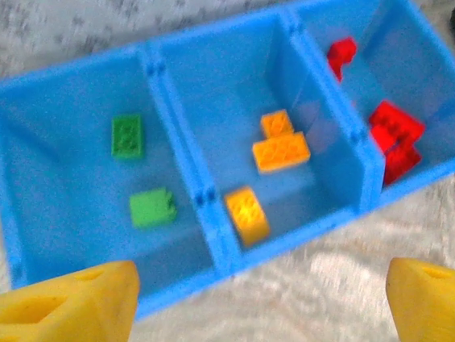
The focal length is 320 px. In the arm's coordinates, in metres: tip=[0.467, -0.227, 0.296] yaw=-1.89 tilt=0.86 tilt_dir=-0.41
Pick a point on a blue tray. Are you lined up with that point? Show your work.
Blue tray: at (176, 126)
Spot straight below the gripper: (235, 290)
Error right in the picture ≈ -0.060 m
Error up in the picture ≈ 0.134 m
Picture right, in the arm's axes = (cos(yaw), sin(yaw)) = (cos(-1.89), sin(-1.89)) = (-0.314, -0.949)
Picture up, in the arm's axes = (-sin(yaw), cos(yaw)) = (0.949, -0.314)
Move = error right × picture right + error up × picture up = -0.060 × (-0.314, -0.949) + 0.134 × (0.949, -0.314) = (0.146, 0.015) m
New position = tip + move = (0.467, -0.227) + (0.146, 0.015) = (0.613, -0.212) m
Length of the move = √(0.146² + 0.015²) = 0.147 m
Lined up (within 0.02 m)? 0.147 ≥ 0.02, so no
